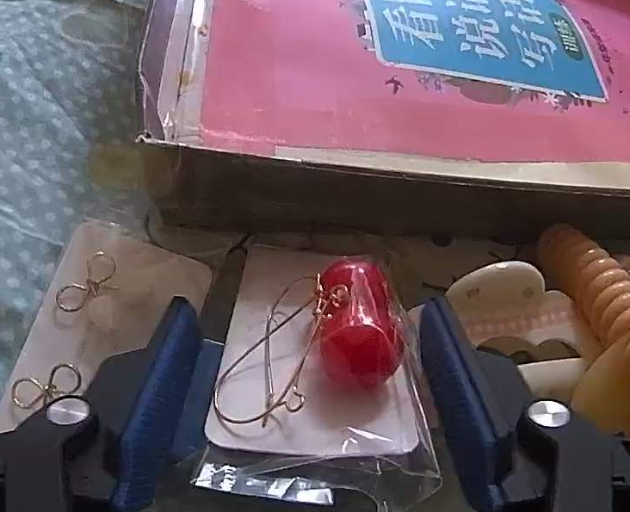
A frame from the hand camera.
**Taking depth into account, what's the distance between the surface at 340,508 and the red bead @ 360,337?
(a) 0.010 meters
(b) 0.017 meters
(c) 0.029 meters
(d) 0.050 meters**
(d)

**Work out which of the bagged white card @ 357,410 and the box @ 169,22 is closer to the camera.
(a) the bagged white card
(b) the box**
(a)

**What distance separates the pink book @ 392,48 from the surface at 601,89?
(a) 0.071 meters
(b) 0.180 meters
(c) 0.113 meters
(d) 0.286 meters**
(c)

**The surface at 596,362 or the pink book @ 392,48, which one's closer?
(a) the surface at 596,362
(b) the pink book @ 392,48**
(a)

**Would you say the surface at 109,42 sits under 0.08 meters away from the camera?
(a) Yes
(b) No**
(b)

